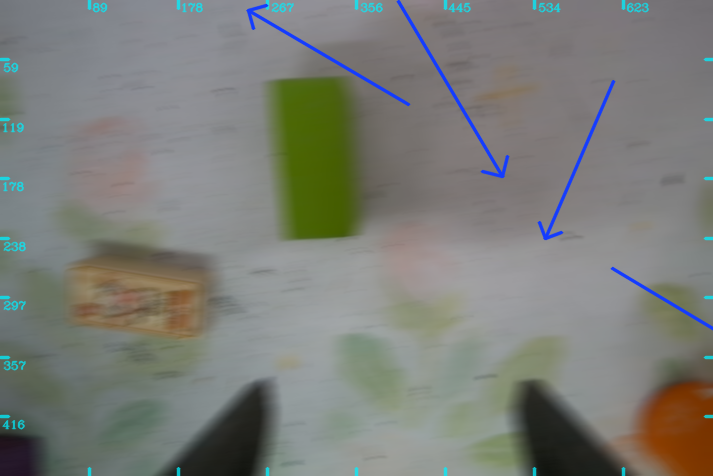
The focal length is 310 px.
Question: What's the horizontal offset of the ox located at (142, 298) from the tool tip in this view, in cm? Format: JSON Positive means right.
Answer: {"right_cm": -11.9}

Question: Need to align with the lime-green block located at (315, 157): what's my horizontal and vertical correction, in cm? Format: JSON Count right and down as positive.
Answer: {"right_cm": -3.0, "down_cm": -5.1}

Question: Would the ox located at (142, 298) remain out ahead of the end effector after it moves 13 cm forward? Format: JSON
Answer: {"result": false}

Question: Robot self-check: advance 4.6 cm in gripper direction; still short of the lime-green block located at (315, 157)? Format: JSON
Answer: {"result": true}

